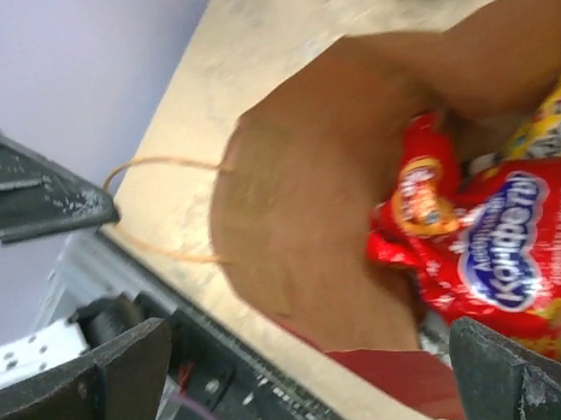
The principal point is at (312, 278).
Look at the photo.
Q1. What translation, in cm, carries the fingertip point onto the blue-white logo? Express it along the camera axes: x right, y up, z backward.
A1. (14.0, 2.3, -20.1)

